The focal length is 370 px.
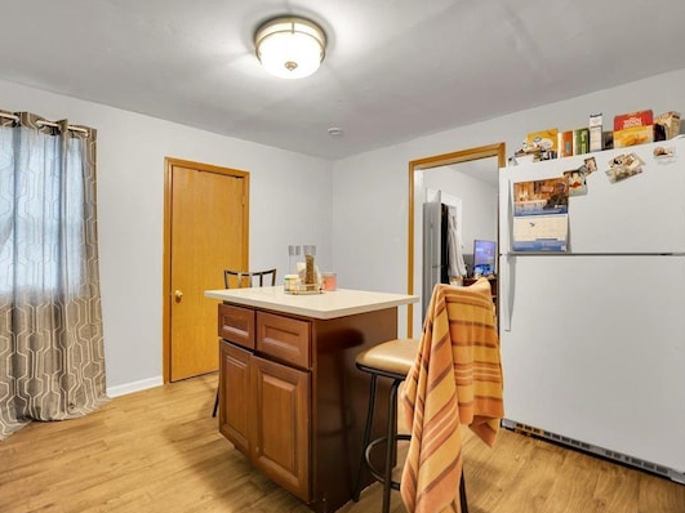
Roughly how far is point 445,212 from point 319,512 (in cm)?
397

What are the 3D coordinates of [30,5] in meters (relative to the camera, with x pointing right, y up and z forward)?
(-1.54, 1.24, 1.69)

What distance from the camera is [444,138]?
12.1 feet

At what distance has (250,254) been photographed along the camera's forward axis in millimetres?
3923

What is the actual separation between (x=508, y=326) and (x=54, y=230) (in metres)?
3.28

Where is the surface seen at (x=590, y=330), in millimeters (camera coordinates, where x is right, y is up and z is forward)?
(1439, -431, 2261)

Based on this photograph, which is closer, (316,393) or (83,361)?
(316,393)

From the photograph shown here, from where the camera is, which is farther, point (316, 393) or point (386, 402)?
point (386, 402)

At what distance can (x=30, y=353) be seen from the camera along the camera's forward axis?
2.43 m

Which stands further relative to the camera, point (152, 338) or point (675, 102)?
point (152, 338)

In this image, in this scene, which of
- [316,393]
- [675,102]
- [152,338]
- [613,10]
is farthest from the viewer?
[152,338]

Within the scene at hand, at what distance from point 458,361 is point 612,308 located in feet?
4.93

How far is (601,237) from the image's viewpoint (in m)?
2.23

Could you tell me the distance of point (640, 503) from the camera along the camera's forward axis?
1877 mm

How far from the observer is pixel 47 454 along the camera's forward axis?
6.80ft

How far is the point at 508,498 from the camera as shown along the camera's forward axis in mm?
1863

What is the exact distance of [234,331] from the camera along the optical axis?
6.47ft

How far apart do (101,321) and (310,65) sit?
8.16ft

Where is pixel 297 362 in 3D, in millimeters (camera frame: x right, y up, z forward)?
(-203, -465, 1603)

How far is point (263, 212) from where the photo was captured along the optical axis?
4063mm

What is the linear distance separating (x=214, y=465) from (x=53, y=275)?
181 cm

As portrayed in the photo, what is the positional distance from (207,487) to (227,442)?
462 millimetres

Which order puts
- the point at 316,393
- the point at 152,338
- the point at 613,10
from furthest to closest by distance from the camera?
the point at 152,338 > the point at 613,10 > the point at 316,393
